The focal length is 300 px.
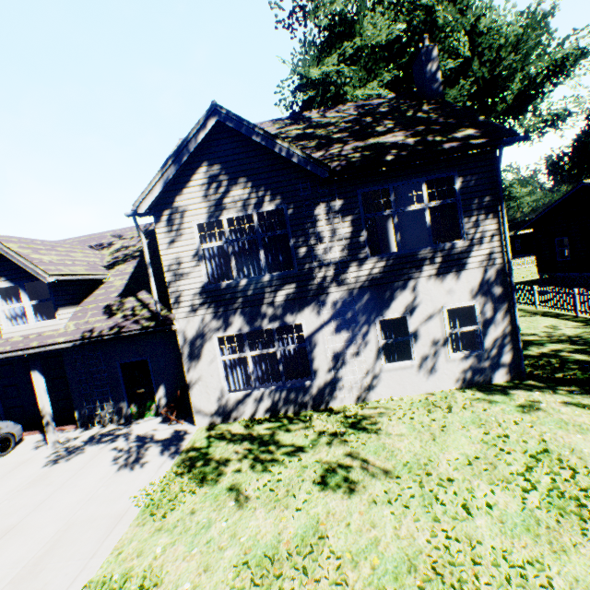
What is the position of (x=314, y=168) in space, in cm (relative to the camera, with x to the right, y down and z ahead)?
(55, -350, 815)

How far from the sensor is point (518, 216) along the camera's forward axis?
75.1 metres

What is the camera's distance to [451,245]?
865 centimetres

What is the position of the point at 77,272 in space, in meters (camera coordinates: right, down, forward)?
(-7.35, -0.77, 9.99)

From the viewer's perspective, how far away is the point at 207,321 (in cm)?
915

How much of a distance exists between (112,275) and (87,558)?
351 inches

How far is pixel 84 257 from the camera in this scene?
11.4 meters

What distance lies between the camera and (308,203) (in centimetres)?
873

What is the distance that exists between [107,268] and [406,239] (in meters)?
14.6

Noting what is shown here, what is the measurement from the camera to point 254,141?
867 cm

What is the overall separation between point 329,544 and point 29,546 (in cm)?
582

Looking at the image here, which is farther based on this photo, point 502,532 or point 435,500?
point 435,500

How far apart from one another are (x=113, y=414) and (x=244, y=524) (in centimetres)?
778

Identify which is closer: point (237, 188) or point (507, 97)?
point (237, 188)

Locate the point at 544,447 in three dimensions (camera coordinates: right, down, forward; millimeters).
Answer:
(4976, 3045, 5887)

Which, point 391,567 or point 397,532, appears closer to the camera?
point 391,567

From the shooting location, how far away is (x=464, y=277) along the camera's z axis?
8.70m

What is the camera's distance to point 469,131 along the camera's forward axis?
8781mm

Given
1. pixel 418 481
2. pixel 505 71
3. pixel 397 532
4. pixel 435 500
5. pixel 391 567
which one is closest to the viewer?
pixel 391 567

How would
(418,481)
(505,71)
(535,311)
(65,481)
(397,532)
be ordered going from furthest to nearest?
(505,71)
(535,311)
(65,481)
(418,481)
(397,532)

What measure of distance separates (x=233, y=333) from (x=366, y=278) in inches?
172

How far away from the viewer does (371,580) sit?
400 cm

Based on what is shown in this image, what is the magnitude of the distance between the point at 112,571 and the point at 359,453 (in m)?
4.93
